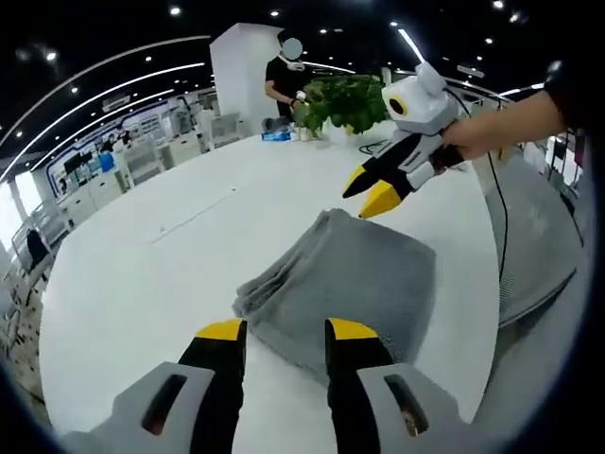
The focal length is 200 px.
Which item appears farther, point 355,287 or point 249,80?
point 249,80

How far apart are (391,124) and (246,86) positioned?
243.2cm

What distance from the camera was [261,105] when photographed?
269.6 centimetres

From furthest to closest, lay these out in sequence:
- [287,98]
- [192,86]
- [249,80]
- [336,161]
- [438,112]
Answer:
[192,86], [249,80], [287,98], [336,161], [438,112]

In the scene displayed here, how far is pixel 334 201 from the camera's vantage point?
15.43 inches

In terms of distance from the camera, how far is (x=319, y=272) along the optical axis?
0.665 ft

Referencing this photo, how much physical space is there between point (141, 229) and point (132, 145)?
2.920 meters

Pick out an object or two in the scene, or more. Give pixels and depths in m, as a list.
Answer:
- folded grey towel [345,284]: 0.187 m
- white table [142,273]: 0.274 m
- standing person [285,80]: 1.342 m
- potted plant [342,99]: 0.612 m

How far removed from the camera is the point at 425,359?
5.44 inches

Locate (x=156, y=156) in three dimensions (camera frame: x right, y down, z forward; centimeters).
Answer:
(-173.0, -91.0, 195.8)

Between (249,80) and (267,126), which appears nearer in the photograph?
(267,126)

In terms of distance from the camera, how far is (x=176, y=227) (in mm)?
381

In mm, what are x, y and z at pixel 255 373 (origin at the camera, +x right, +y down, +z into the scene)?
(-37, 140, 155)

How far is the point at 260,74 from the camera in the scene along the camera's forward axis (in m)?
2.483

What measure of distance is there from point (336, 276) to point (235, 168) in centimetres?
55.6

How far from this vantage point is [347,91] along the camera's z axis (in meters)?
0.590

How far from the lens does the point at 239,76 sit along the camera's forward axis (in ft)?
8.186

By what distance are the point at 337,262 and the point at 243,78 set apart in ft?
11.304
